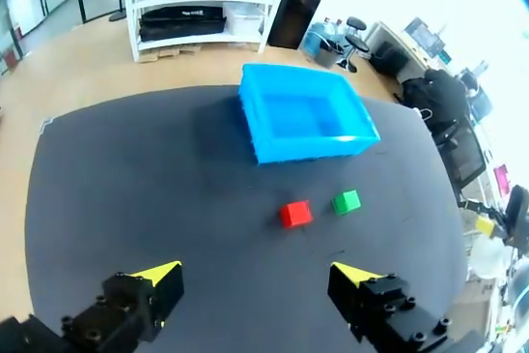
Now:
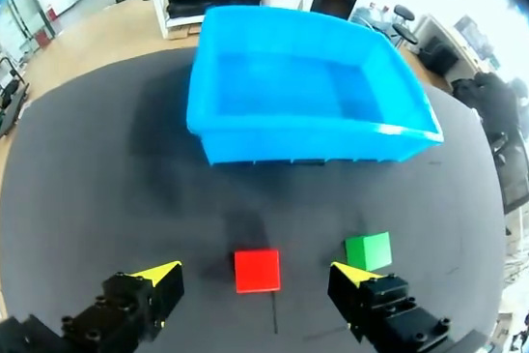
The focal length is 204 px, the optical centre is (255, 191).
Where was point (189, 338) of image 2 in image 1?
[263, 271]
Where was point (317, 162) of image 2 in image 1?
[307, 160]
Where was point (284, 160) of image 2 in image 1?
[294, 160]
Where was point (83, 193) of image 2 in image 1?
[162, 191]
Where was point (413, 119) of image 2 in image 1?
[362, 130]
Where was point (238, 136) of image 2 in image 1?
[282, 148]
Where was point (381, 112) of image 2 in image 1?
[342, 126]
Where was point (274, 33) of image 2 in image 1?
[277, 81]
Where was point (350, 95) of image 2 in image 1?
[322, 118]
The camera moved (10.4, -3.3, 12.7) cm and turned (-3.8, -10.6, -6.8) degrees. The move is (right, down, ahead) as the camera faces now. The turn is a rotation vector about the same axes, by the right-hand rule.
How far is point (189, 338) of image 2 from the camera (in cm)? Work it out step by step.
Match in image 1: (263, 271)
Lens distortion: too large to triangulate
Depth by eye ≈ 13.5 cm
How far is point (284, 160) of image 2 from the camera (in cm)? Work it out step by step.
Match in image 1: (294, 160)
Lens distortion: small
Without the rotation = (294, 160) rotated by (3.8, 10.6, 6.8) degrees = (340, 151)
Disparity in x = 340 - 284 = 56 px
Pixels from centre = 340 - 255 = 85 px
Depth = (focal length · move right - pixels from centre · move ahead) / disparity = (204 · 10.4 - 85 · 12.7) / 56 = (2121.6 - 1079.5) / 56 = 1042.1 / 56 = 18.6 cm
